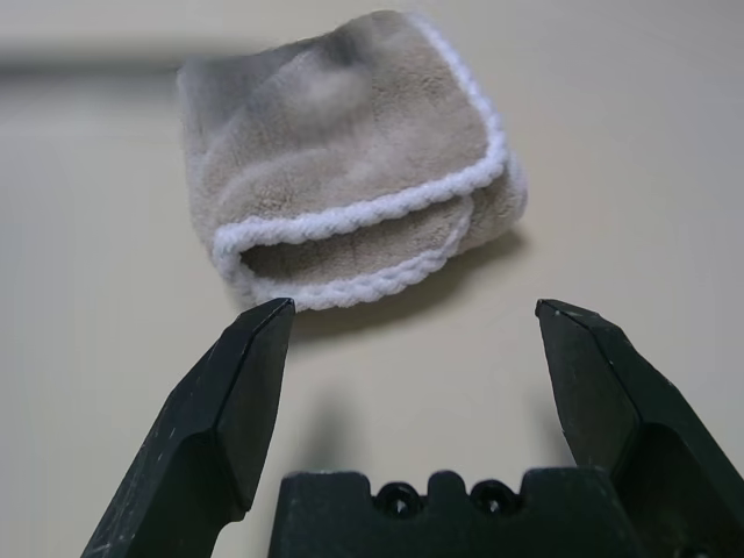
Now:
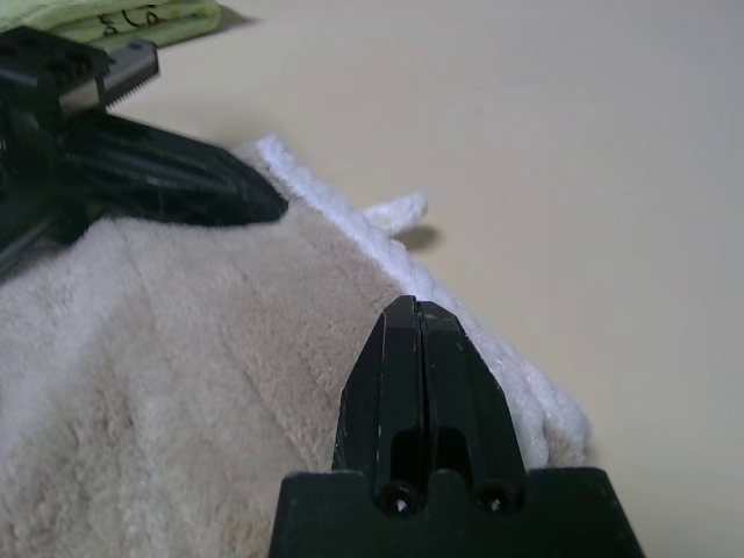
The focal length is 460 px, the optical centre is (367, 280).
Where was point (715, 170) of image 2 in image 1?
[692, 158]
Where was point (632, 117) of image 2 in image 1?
[649, 115]
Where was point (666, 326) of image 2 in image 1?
[603, 218]
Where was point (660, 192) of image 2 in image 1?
[642, 159]
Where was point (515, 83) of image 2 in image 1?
[571, 74]
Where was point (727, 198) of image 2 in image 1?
[689, 174]
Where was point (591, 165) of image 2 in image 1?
[600, 133]
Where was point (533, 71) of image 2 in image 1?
[588, 70]
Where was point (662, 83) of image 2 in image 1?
[687, 101]
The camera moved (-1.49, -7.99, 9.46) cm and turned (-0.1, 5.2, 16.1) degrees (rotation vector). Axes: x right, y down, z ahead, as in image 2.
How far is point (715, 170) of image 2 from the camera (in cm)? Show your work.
Match in image 1: (692, 158)
Lens distortion: small
Without the rotation = (692, 158) rotated by (0.1, -5.2, -16.1) degrees = (591, 88)
Disparity in x = 591 − 715 = -124 px
Pixels from centre = 591 − 367 = 224 px
Depth = (focal length × move right − pixels from centre × move ahead) / disparity = (460 × (-1.49) − 224 × 9.46) / (-124) = (-685.4 − 2119.04) / (-124) = -2804.44 / (-124) = 22.6 cm
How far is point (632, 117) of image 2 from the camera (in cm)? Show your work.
Match in image 1: (649, 115)
Lens distortion: small
Without the rotation = (649, 115) rotated by (0.1, -5.2, -16.1) degrees = (542, 58)
Disparity in x = 542 − 632 = -90 px
Pixels from centre = 542 − 367 = 175 px
Depth = (focal length × move right − pixels from centre × move ahead) / disparity = (460 × (-1.49) − 175 × 9.46) / (-90) = (-685.4 − 1655.5) / (-90) = -2340.9 / (-90) = 26.0 cm
